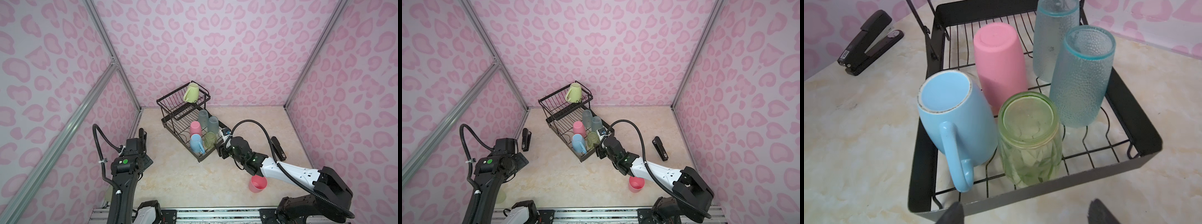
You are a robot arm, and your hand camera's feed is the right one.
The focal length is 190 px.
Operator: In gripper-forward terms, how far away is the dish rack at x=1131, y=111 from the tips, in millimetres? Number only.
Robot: 164
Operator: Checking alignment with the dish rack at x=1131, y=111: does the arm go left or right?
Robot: right
